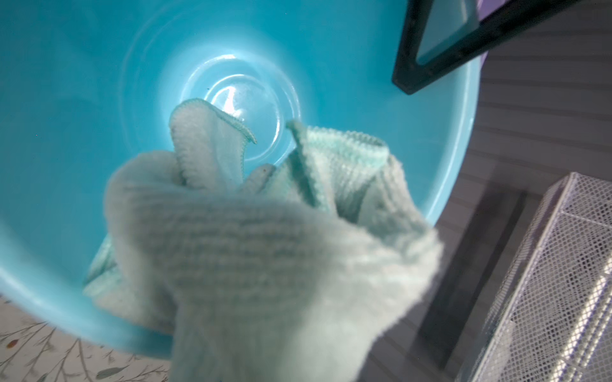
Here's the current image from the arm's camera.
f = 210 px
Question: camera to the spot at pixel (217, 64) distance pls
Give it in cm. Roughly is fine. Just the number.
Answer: 17

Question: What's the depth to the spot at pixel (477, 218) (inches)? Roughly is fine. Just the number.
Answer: 18

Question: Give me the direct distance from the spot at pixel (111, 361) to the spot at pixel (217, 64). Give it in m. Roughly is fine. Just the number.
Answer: 0.36

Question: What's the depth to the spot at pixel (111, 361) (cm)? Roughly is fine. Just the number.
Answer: 27

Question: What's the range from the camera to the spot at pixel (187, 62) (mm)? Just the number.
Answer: 158

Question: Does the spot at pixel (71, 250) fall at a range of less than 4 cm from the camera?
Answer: No

